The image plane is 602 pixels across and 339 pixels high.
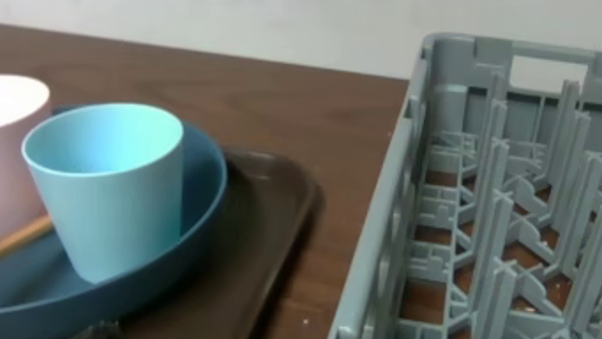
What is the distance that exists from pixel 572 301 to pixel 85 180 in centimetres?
25.2

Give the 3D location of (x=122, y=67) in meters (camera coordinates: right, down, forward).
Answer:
(-0.178, -0.104, 0.625)

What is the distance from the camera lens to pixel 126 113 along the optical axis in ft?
1.14

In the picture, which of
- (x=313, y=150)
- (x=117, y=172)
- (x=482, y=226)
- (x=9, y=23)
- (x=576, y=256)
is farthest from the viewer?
(x=9, y=23)

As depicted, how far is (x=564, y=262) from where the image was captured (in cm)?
33.1

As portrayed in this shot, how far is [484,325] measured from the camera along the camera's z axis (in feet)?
0.81

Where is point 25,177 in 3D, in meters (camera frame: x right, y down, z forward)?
(-0.149, 0.004, 0.346)

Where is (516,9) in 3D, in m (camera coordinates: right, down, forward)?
(0.213, -0.159, 0.538)

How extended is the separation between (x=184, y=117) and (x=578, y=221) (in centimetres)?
35.0

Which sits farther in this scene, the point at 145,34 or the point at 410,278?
the point at 145,34

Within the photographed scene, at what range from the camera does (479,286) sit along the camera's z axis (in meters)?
0.31

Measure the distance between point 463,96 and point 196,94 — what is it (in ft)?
0.85

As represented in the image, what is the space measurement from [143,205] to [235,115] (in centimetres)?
24.2

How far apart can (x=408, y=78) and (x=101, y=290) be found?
1.359ft

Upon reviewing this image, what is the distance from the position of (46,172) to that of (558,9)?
0.46 meters

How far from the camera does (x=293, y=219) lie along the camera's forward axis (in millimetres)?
395

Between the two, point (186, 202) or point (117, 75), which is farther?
point (117, 75)

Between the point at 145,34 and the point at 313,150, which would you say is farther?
the point at 145,34

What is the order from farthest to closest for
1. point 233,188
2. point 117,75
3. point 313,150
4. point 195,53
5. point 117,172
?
1. point 195,53
2. point 117,75
3. point 313,150
4. point 233,188
5. point 117,172

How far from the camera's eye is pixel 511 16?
21.42 inches

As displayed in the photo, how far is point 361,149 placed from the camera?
489 mm

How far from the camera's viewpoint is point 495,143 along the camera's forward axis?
318 mm

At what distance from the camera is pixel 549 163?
42.0cm
